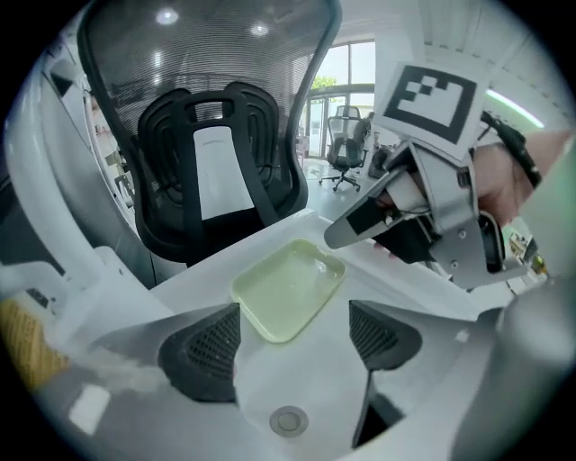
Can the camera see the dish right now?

yes

